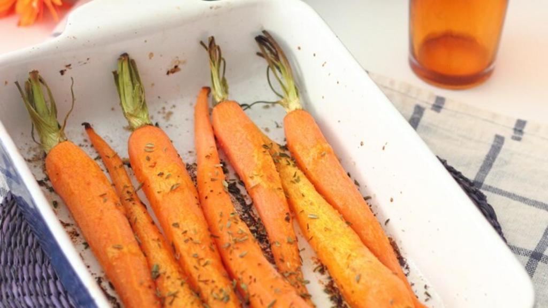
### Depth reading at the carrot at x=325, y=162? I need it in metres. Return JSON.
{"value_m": 0.699}

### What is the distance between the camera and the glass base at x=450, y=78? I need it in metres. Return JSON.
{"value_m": 0.812}

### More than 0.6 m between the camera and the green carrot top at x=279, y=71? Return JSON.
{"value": true}

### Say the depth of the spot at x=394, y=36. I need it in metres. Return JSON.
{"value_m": 0.862}

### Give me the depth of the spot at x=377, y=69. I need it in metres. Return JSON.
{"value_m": 0.838}

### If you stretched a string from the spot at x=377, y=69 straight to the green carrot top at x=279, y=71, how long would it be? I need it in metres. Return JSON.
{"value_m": 0.099}

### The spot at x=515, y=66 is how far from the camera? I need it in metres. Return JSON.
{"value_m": 0.835}

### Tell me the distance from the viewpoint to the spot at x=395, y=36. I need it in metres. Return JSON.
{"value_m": 0.862}

